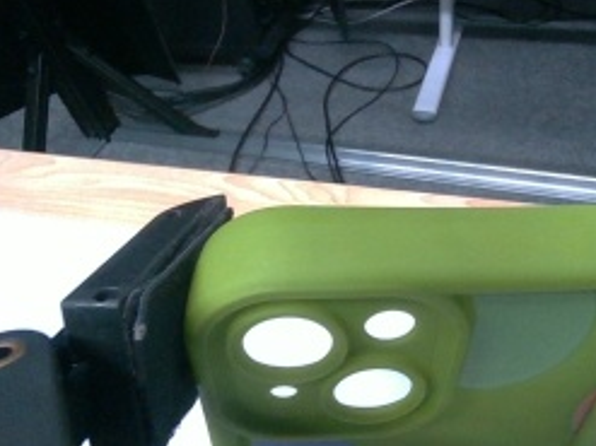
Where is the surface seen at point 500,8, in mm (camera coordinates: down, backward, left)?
(-778, -1777, -732)

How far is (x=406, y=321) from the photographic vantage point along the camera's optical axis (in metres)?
0.073

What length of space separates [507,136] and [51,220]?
1.194 metres

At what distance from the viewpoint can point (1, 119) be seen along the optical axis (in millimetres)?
1570

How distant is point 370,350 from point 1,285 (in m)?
0.455

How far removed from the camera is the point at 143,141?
1.636 meters

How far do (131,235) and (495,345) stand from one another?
1.405ft

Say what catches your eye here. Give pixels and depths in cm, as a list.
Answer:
- green phone case [430,333]: 7.4 cm

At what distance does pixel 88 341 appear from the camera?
6.9 cm

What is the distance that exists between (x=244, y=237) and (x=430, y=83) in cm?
154.8

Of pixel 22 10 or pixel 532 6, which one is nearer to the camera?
pixel 22 10

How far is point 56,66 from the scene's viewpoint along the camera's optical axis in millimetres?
1481

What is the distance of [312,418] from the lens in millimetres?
86

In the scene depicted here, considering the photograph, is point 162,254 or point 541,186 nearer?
point 162,254

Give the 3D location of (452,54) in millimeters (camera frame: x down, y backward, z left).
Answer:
(-537, -1591, -491)

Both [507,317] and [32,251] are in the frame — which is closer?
[507,317]

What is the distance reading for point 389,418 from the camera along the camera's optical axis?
0.085 metres

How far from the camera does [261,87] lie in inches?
67.44
